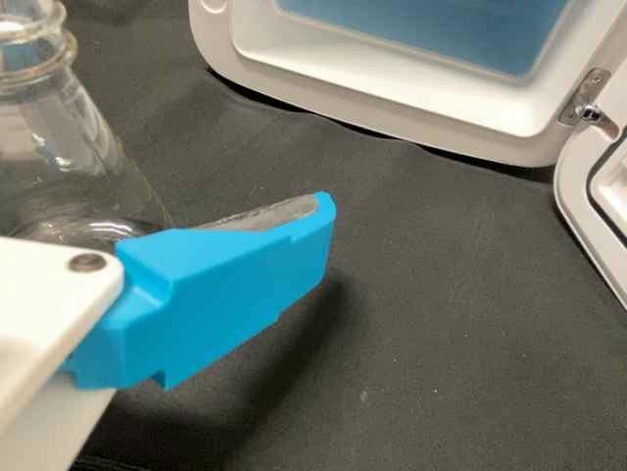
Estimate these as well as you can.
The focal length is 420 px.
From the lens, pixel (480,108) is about 0.292m away.
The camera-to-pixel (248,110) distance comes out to 0.296m.
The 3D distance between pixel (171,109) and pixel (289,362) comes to 0.189m.
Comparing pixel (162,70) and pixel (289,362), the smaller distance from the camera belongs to pixel (289,362).
